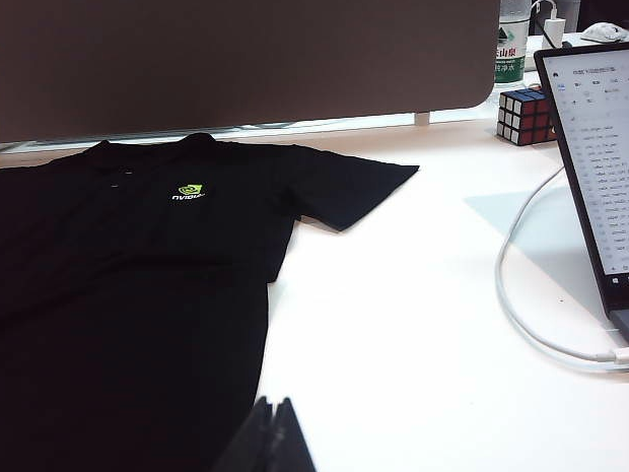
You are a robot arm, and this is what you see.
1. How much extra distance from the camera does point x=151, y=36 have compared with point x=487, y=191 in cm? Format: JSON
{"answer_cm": 17.0}
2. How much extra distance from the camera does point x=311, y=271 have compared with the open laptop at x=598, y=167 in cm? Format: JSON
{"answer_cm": 6.6}
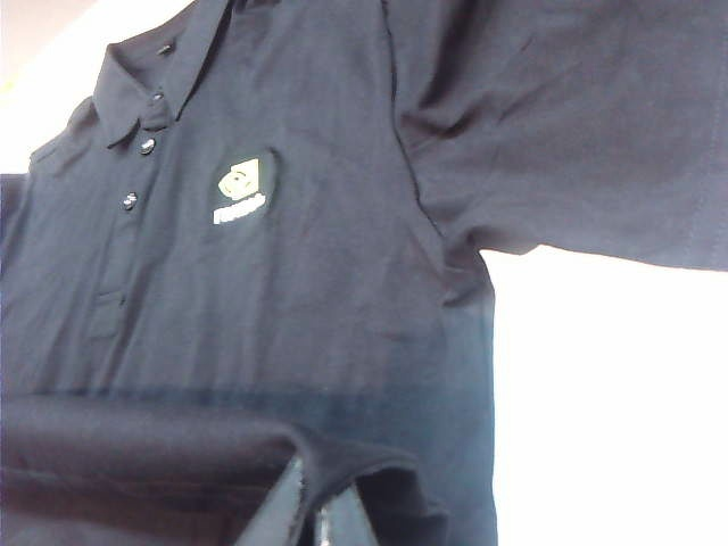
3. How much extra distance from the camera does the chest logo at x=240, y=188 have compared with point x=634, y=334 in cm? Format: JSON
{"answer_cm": 13.0}
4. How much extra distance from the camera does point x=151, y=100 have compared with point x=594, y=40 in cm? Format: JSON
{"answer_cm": 19.4}
